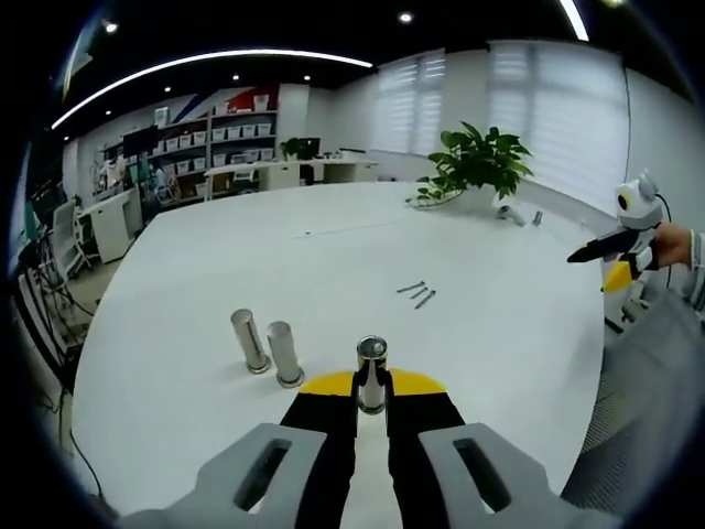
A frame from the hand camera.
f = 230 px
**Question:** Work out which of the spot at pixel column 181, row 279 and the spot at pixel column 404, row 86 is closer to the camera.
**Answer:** spot at pixel column 181, row 279

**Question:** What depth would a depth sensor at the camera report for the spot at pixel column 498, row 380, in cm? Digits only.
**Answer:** 19.6

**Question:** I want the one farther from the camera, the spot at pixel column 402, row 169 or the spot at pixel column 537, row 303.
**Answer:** spot at pixel column 402, row 169

